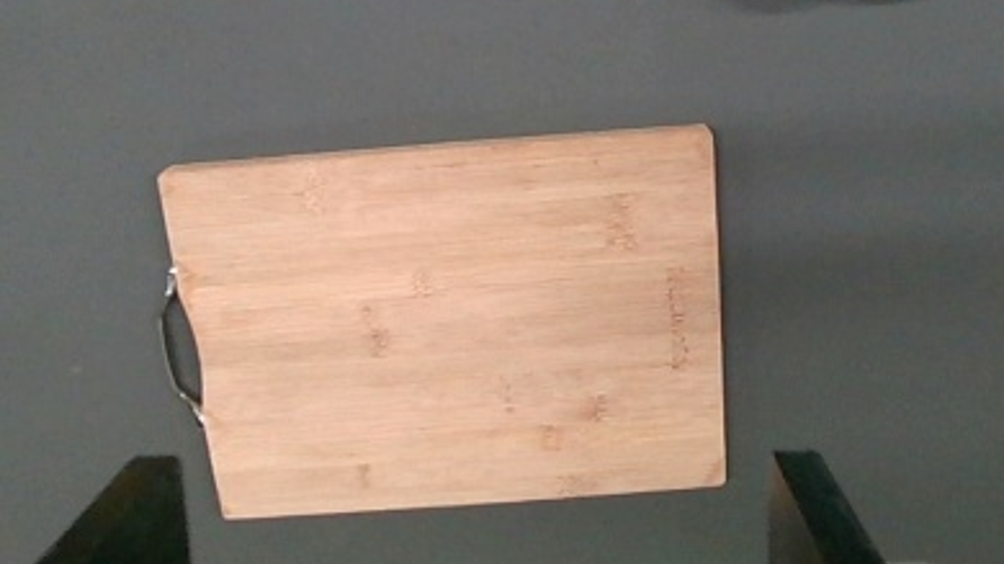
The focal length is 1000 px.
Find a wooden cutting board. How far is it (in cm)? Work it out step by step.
Position in the image: (464, 323)
Opposite edges: (198, 344), (719, 304)
Span in the image = sqrt((719 - 198)^2 + (344 - 304)^2) = 523 px
Physical span: about 32.2 cm
Depth = focal length * physical span / span in the image = 1000 * 32.2 / 523 = 61.6 cm
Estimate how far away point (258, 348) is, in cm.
61.7
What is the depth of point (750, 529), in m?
0.660
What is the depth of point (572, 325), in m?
0.613
